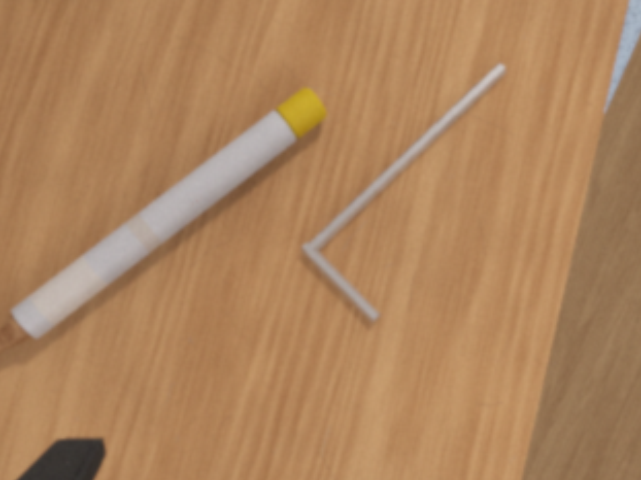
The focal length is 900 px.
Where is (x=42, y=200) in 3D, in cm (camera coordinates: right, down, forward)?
(-8.5, -1.1, 29.0)

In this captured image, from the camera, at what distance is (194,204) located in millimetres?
275

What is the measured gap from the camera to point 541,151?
0.916ft

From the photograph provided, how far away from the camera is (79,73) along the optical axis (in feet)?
0.981

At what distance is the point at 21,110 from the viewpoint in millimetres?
298

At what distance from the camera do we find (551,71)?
0.285 m

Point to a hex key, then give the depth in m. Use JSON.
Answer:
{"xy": [380, 186], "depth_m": 0.278}

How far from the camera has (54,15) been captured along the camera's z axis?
30.5cm

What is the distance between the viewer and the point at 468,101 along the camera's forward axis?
282mm

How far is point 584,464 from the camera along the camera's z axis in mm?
922

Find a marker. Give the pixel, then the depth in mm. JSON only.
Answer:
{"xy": [159, 221], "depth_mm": 273}
